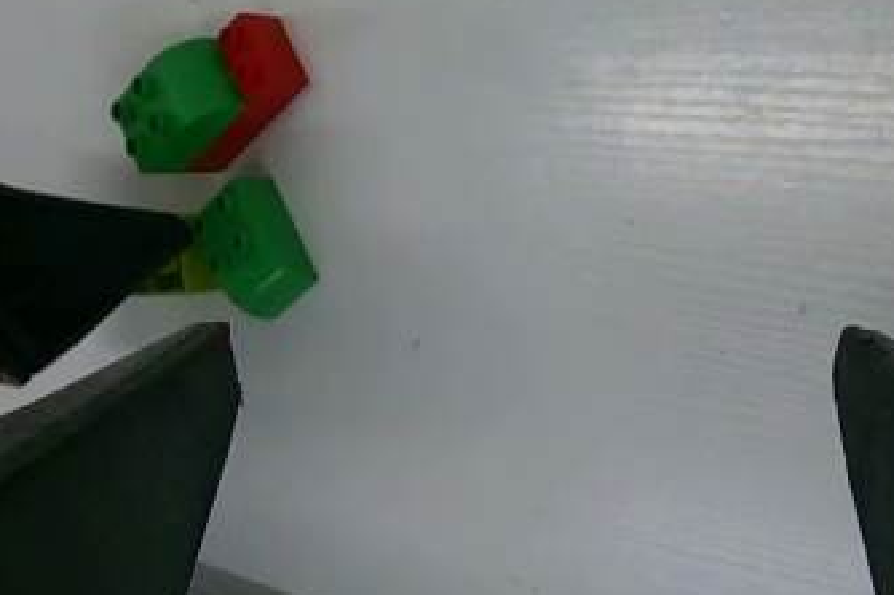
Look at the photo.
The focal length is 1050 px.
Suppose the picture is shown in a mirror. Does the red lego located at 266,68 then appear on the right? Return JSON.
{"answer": "yes"}
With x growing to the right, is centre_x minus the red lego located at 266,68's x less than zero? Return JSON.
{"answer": "no"}
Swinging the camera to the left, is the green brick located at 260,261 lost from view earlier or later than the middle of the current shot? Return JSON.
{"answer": "later"}
